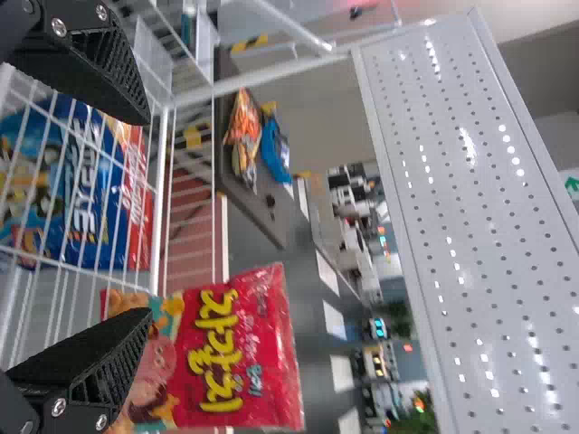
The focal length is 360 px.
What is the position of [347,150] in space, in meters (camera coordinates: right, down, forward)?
(0.373, -0.444, 2.457)

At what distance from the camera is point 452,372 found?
360 millimetres

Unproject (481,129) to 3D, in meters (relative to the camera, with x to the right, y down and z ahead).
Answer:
(0.241, -0.110, 0.454)

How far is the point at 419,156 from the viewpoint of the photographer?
46.4cm

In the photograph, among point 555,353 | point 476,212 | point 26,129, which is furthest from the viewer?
point 26,129

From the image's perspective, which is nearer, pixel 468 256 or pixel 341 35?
pixel 468 256

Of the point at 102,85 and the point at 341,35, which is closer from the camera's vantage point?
the point at 102,85

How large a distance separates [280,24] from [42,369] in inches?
20.38

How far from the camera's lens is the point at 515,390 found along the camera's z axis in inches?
13.38

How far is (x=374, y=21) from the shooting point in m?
2.010

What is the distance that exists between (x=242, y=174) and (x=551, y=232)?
1.128 meters

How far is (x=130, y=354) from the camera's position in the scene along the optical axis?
151 millimetres

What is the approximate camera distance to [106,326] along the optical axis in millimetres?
155

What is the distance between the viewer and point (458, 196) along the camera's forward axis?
430 mm

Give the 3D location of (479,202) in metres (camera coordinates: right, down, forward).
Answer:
(0.220, -0.014, 0.420)

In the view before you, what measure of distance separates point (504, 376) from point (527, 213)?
0.588 ft

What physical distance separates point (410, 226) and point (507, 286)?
12.0 centimetres

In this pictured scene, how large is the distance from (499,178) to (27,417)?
1.543ft

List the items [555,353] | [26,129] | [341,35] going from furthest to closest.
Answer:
[341,35]
[26,129]
[555,353]

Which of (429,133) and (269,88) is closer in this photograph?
(429,133)

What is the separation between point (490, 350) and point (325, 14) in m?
2.285

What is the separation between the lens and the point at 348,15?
2109mm

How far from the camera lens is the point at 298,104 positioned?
2119 mm
